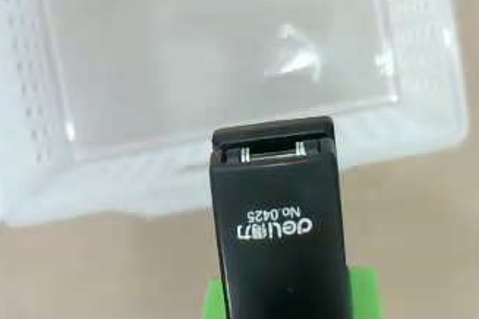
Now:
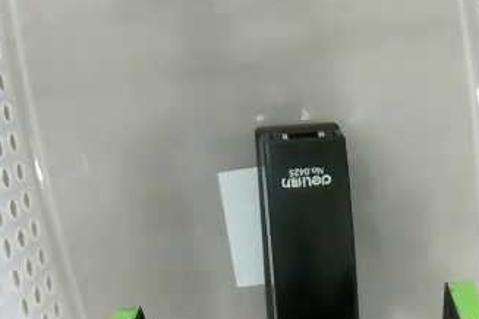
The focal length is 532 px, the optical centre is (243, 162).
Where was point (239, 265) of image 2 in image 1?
out of view
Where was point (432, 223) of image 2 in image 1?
out of view
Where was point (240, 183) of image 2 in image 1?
out of view
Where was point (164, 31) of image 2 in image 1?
out of view
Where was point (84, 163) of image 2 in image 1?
out of view
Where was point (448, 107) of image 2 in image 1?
out of view
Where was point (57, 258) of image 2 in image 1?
out of view
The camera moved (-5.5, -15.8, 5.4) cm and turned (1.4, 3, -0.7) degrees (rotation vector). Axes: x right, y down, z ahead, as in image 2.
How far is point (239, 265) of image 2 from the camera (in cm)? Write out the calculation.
Same point in image 1: out of view, so can't triangulate
Depth ≈ 21.7 cm
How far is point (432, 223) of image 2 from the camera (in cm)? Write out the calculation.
Same point in image 1: out of view, so can't triangulate
Depth ≈ 21.4 cm
